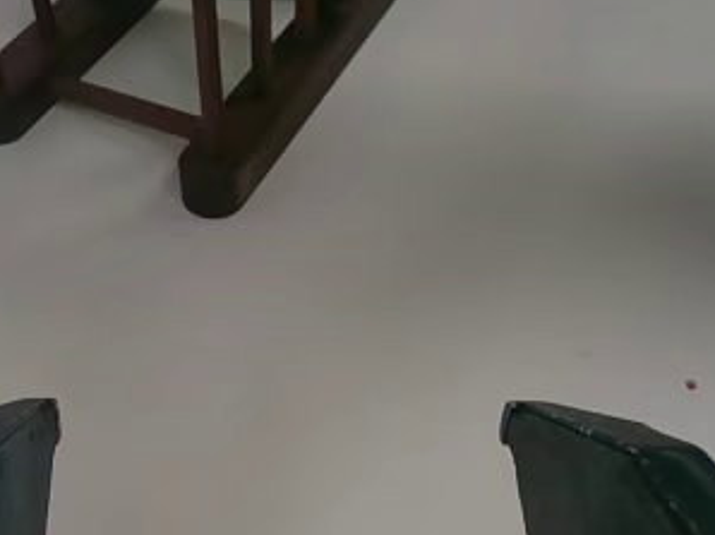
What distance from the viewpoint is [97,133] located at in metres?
0.356

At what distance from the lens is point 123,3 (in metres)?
0.391

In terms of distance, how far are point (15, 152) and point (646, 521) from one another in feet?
1.029

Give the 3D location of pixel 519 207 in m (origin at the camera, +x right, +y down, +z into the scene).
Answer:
(0.054, -0.020, 0.338)

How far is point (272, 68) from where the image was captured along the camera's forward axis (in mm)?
338

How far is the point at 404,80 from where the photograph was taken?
0.385 meters

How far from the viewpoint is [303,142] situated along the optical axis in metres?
0.358

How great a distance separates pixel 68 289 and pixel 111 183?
0.052 meters

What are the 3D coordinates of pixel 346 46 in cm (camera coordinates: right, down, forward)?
(-0.5, -8.5, 37.9)

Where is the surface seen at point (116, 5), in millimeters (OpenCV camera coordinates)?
(-99, -107, 386)

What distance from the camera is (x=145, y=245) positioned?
12.49 inches

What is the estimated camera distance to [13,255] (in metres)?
0.309

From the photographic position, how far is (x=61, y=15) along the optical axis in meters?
0.374

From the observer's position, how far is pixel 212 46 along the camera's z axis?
293mm
